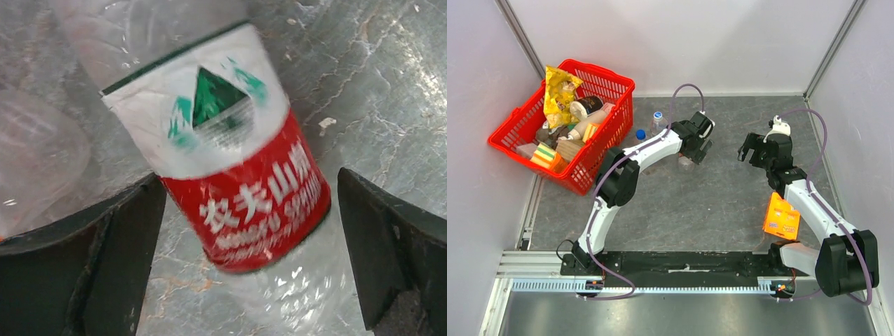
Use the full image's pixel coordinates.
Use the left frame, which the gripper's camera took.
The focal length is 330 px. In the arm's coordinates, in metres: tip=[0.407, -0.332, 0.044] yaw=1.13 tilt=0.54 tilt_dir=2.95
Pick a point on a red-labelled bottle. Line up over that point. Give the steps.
Red-labelled bottle: at (235, 186)
Where the gripper would land: (251, 178)
Error right in the picture ≈ 0.001 m
Error up in the picture ≈ 0.015 m (measured parallel to the ground, though from here the point appears below the landing spot)
Picture right, in the arm's axes = (cos(yaw), sin(yaw)) = (cos(1.13), sin(1.13)) = (0.427, 0.904)
Picture up, in the arm's axes = (-sin(yaw), cos(yaw)) = (-0.904, 0.427)
Move = error right · picture right + error up · picture up = 0.001 · (0.427, 0.904) + 0.015 · (-0.904, 0.427) = (-0.013, 0.007) m
Goal = tip + move = (0.407, -0.332) + (-0.013, 0.007) = (0.394, -0.325) m
Length of the move = √((-0.013)² + 0.007²) = 0.015 m
Lined up already (within 0.02 m)? 0.015 < 0.02, so yes
